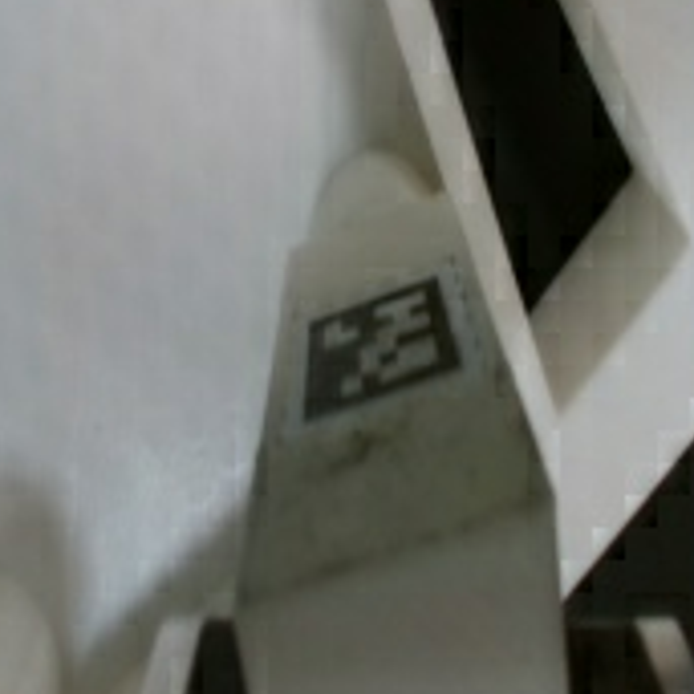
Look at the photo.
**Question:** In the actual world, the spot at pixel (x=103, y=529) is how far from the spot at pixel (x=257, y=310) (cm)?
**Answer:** 5.1 centimeters

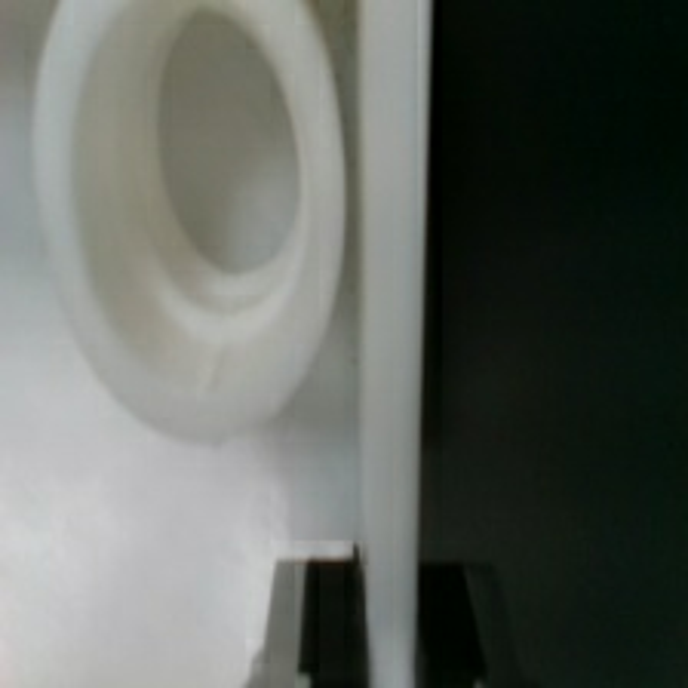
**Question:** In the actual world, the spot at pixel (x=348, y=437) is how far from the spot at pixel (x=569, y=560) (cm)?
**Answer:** 5.1 centimeters

